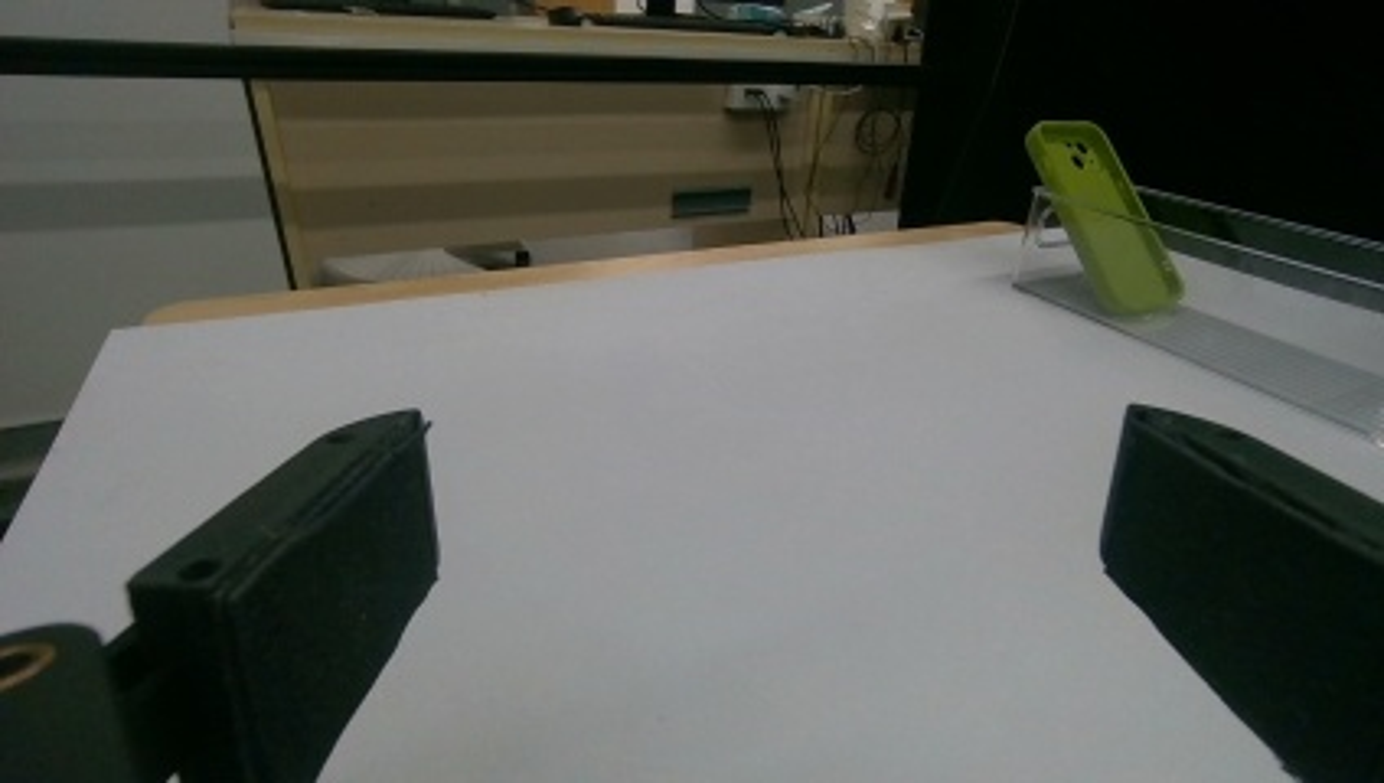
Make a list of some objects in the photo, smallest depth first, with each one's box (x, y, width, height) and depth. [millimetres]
clear acrylic tray: [1012, 189, 372, 258]; 375 mm
green smartphone case: [1025, 121, 157, 195]; 446 mm
white wall power outlet: [725, 85, 75, 26]; 1570 mm

